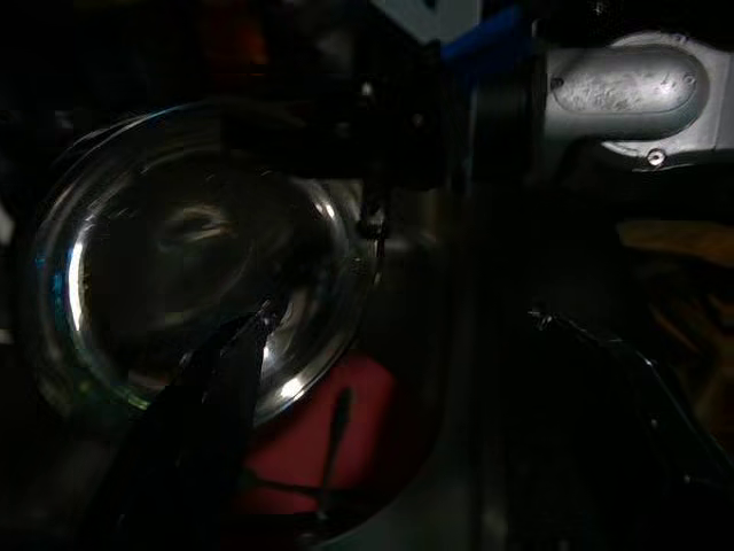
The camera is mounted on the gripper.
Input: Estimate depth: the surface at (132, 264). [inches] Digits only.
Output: 8.0
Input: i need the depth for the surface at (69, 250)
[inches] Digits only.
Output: 7.5
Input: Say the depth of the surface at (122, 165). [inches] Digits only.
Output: 7.7
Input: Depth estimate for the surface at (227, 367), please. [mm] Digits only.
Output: 87
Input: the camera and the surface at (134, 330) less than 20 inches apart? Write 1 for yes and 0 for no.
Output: 1
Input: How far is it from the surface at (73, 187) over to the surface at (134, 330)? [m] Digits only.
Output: 0.064
